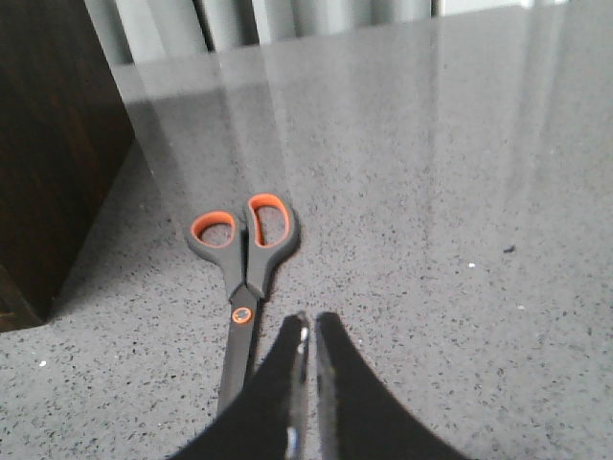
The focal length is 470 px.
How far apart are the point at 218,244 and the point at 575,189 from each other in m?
0.251

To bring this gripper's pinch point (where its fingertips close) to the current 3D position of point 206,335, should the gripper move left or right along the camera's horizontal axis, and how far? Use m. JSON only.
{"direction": "left", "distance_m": 0.060}

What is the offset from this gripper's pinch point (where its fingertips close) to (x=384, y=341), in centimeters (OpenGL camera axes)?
(3.9, -3.2, -13.1)

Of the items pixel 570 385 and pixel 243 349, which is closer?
pixel 570 385

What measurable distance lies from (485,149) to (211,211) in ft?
0.738

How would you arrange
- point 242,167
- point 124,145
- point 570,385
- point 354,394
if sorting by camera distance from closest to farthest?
1. point 354,394
2. point 570,385
3. point 242,167
4. point 124,145

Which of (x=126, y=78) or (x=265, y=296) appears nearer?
(x=265, y=296)

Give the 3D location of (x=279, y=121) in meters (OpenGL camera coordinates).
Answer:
(-0.031, 0.100, -0.475)

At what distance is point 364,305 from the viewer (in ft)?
0.885

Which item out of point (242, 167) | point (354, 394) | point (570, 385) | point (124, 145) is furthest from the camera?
point (124, 145)

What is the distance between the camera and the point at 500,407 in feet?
0.698

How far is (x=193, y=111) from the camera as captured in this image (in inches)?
20.58

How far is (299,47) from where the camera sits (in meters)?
0.652

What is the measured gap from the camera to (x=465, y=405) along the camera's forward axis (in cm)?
21.5

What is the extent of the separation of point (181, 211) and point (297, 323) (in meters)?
0.282

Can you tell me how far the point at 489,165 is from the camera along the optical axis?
0.365 metres

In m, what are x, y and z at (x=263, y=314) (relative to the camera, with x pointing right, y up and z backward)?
(-0.027, -0.055, -0.274)

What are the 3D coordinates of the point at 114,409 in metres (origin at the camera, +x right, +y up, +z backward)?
(-0.098, -0.095, -0.237)

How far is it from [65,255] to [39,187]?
5.1cm

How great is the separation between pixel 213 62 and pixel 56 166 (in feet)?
1.232

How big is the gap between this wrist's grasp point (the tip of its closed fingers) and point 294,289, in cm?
17.0

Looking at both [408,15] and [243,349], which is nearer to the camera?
[243,349]

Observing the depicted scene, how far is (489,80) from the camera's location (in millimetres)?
487

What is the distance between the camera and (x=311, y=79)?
555mm

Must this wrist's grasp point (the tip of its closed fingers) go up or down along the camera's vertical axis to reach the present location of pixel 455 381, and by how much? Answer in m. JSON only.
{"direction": "down", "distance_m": 0.045}

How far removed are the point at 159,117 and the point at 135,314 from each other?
0.976 ft

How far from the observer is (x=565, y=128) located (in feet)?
1.289
